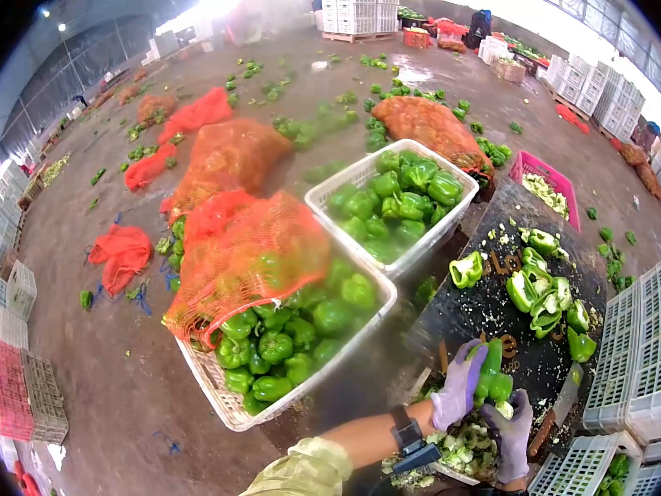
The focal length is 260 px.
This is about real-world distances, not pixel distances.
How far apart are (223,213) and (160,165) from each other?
968mm

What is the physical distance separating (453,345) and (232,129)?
1.191 metres

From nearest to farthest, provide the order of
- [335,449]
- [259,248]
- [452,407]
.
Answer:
[335,449] → [452,407] → [259,248]

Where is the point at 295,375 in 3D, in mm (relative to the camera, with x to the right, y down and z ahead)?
(-90, 321, 587)

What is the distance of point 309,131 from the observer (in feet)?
4.499

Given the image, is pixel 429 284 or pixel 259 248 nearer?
pixel 259 248

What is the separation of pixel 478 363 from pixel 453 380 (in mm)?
47

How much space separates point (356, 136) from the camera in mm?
1431

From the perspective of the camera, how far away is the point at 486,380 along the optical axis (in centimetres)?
27.9

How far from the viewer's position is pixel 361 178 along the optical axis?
2.878 feet

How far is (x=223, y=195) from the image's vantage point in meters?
0.790

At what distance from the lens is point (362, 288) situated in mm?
608

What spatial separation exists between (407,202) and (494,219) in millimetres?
292

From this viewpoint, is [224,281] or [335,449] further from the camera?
[224,281]

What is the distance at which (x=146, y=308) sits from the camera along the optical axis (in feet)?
2.819

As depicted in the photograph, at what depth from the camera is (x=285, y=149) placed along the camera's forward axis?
1201 mm

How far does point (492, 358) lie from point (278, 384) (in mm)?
474

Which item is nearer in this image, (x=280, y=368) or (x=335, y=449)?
(x=335, y=449)

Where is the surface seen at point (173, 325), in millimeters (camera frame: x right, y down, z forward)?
(-377, 178, 504)

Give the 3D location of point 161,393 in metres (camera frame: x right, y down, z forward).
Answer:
(-0.656, 0.541, 0.696)

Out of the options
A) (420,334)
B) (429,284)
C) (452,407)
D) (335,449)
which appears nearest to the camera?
(335,449)

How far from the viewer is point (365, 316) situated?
0.611 m

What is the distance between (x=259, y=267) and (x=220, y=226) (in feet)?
1.135
